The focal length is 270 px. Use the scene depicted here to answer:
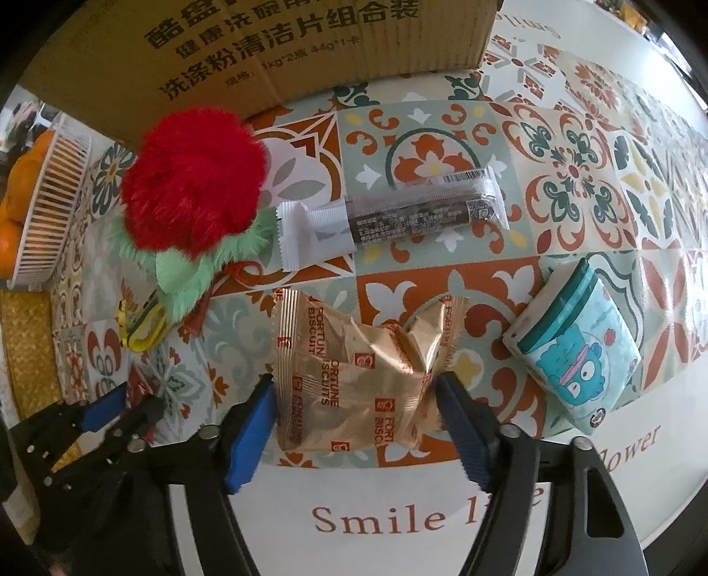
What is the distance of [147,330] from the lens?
13.1 cm

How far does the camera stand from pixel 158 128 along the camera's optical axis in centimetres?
7.3

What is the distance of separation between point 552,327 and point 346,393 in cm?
8.7

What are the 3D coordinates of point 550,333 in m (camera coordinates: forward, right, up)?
(0.089, 0.077, -0.011)

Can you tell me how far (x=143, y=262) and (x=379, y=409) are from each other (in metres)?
0.122

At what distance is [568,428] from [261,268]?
0.196 m

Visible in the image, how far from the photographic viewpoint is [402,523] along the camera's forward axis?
0.124m

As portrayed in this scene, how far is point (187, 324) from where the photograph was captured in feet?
0.464

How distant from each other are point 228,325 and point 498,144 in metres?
0.181

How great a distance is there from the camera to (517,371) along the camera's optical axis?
11.7 cm

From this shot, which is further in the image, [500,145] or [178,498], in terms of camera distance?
[178,498]

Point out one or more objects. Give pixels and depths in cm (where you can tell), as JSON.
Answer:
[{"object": "teal cartoon pouch", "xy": [580, 355], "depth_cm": 8.6}, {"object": "cardboard box", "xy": [283, 49]}, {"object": "clear-wrapped dark snack bar", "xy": [394, 217]}]

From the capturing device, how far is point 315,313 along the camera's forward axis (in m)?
0.104

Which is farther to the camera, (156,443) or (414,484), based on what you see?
(156,443)

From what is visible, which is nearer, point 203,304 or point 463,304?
point 463,304

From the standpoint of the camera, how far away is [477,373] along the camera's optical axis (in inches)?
4.71

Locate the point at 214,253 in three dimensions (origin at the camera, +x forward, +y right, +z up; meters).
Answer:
(0.111, -0.066, 0.024)

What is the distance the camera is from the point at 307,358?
10.3cm
